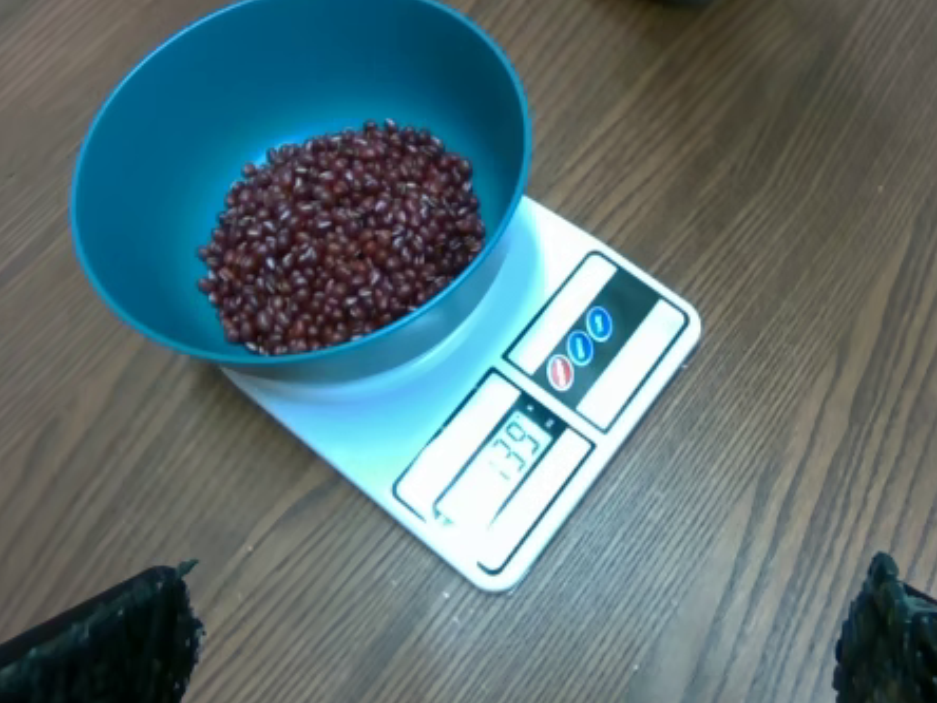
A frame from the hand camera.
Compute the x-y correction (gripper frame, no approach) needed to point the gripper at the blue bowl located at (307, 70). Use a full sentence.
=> The sideways and vertical offset from the gripper's axis to the blue bowl located at (307, 70) is 0.098 meters to the left and 0.057 meters up.
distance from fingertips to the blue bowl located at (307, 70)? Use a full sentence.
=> The blue bowl located at (307, 70) is located 0.278 meters from the end effector's fingertips.
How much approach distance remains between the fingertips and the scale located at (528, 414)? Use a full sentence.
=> Projected onto the approach axis, the distance from the fingertips to the scale located at (528, 414) comes to 0.178 meters.
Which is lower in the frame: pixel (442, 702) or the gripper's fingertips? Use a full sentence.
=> Pixel (442, 702) is lower in the frame.
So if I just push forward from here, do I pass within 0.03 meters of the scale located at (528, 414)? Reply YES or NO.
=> NO
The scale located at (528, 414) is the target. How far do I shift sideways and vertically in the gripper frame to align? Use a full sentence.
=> To line the gripper up with the scale located at (528, 414) in its own frame, it should move 0.001 meters to the left and 0.072 meters down.
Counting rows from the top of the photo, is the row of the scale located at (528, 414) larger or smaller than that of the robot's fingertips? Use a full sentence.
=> The row number is smaller for the scale located at (528, 414).
